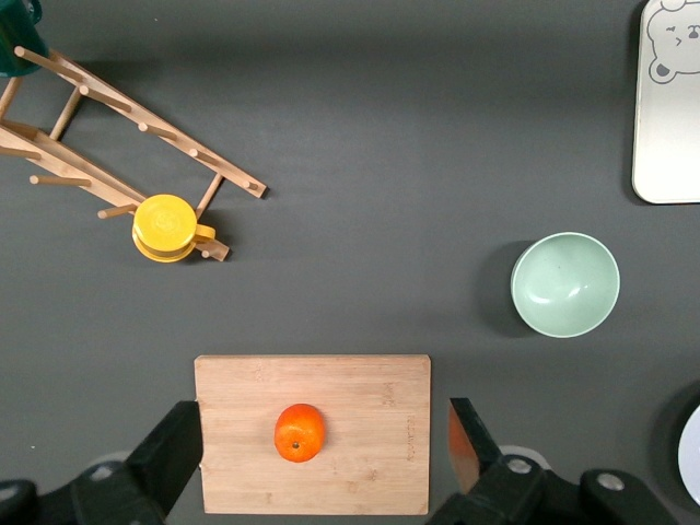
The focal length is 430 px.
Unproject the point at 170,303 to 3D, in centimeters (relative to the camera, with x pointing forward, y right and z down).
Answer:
(60.1, -26.1, 5.2)

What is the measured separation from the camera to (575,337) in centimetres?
59.5

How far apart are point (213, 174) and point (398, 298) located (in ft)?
1.01

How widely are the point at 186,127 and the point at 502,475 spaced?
0.59m

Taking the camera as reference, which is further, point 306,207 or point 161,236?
point 306,207

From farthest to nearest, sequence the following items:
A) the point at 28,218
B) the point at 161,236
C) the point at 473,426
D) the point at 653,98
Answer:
1. the point at 28,218
2. the point at 653,98
3. the point at 161,236
4. the point at 473,426

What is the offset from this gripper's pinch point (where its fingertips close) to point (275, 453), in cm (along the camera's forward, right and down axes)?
(44.7, -10.3, 20.8)

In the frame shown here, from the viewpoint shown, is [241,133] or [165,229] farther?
[241,133]

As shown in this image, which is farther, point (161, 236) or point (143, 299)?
point (143, 299)

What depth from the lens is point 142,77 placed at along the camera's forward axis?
567 mm

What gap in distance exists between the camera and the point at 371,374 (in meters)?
0.59

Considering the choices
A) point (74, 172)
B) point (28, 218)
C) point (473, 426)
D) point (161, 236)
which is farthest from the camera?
point (28, 218)

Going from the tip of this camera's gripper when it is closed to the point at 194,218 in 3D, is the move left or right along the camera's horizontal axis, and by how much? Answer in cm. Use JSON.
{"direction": "left", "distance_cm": 17.6}

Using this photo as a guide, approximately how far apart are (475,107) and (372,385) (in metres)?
0.40

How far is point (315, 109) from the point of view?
568 millimetres

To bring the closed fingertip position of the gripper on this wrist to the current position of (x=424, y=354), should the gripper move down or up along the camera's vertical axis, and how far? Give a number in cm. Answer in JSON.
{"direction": "down", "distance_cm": 6.1}

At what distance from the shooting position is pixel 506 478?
0.329 feet

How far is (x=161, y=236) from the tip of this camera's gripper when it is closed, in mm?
389

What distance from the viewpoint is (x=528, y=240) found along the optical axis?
581 mm

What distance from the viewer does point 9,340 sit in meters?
0.61

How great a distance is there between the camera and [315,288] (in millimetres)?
595

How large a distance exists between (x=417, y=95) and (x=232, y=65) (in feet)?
0.82

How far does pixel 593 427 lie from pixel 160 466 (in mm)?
658

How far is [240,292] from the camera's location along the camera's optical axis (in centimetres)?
59.8

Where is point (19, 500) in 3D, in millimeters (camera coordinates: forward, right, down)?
(95, -75, 52)

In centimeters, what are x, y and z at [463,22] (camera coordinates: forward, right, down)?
(55.2, 14.4, -32.1)

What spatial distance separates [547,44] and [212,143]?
0.46 m
